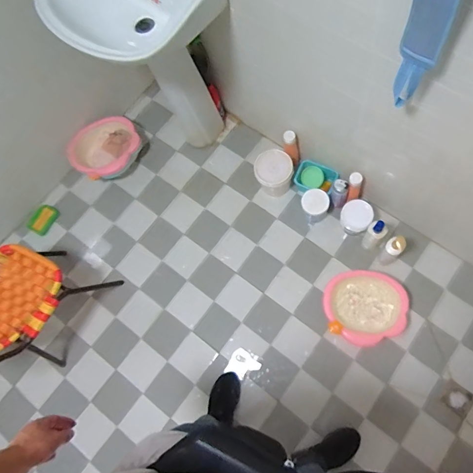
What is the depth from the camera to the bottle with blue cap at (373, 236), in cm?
146.7
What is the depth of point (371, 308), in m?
1.45
